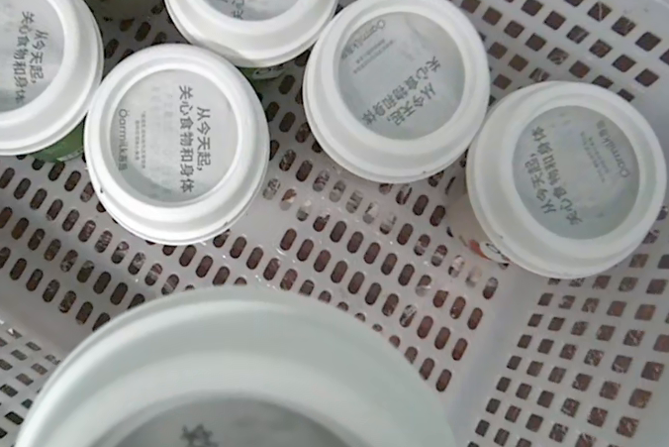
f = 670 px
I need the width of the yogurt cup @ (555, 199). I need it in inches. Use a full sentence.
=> The real width of the yogurt cup @ (555, 199) is roughly 2.7 in.
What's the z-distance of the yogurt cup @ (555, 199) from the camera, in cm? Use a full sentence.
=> The distance from the camera to the yogurt cup @ (555, 199) is 25.1 cm.
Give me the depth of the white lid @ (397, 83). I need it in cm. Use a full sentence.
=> The distance from the camera to the white lid @ (397, 83) is 26.5 cm.
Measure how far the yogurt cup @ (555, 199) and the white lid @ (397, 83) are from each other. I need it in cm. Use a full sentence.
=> The yogurt cup @ (555, 199) and the white lid @ (397, 83) sit about 7.2 cm from each other.
